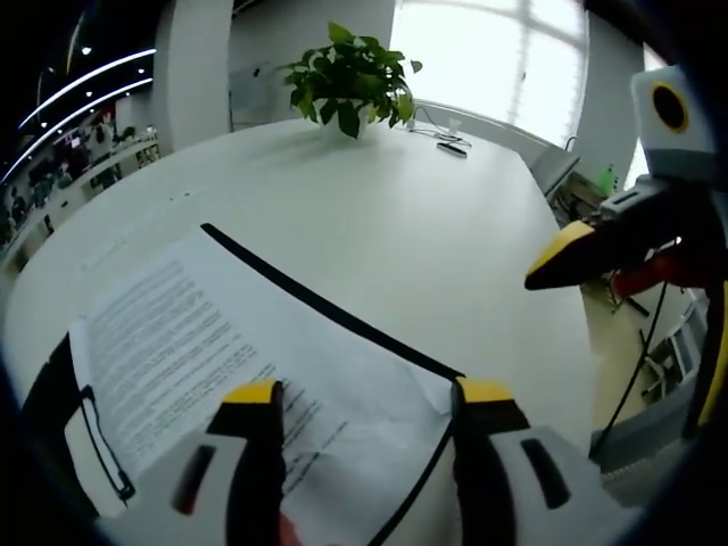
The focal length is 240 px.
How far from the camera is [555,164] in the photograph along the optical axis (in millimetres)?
539

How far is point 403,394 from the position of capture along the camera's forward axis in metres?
0.12

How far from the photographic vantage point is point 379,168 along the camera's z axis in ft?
1.57

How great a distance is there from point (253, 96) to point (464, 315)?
3282 mm

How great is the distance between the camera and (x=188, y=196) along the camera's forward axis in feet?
0.99

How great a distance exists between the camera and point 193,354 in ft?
0.40

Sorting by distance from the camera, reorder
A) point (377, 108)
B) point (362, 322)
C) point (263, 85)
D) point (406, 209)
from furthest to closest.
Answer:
point (263, 85)
point (377, 108)
point (406, 209)
point (362, 322)

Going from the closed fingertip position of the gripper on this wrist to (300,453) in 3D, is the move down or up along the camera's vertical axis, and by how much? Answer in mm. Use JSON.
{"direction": "down", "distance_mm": 31}

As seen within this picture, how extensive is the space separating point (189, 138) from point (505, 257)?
2891 mm

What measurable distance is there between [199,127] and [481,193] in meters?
2.81

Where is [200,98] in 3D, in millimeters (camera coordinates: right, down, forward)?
(-1759, -1851, 1553)

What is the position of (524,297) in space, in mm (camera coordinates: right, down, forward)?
(178, 28, 228)

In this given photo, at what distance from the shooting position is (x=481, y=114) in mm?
1559

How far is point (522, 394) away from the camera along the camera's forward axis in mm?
140

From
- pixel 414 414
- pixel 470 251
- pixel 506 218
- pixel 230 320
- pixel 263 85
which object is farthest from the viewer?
pixel 263 85

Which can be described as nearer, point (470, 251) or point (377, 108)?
point (470, 251)

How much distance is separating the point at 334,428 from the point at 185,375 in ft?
0.32

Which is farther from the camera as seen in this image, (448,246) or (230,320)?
(448,246)

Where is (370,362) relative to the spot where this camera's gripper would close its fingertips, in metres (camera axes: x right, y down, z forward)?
(-0.001, -0.004, 0.024)

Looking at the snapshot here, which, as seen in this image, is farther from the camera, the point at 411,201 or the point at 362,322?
the point at 411,201

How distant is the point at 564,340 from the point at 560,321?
0.03 meters

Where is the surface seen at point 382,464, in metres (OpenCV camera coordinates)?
(0.008, 0.096, 0.092)

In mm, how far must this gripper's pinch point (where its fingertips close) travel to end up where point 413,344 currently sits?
61

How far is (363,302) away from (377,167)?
0.38 m

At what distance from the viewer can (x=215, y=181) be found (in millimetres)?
351

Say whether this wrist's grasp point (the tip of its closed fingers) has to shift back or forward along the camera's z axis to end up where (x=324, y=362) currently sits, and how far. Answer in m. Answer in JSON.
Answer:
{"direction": "forward", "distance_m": 0.020}

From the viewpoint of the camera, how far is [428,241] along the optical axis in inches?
10.95
